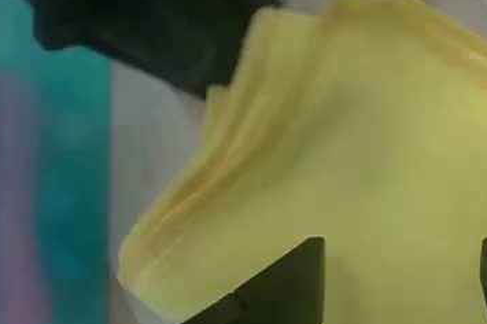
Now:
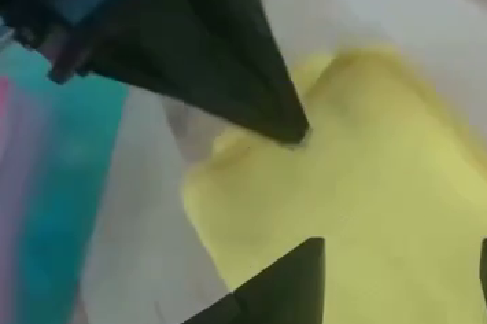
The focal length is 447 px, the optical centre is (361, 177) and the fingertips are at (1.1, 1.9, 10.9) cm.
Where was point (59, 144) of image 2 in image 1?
[53, 123]
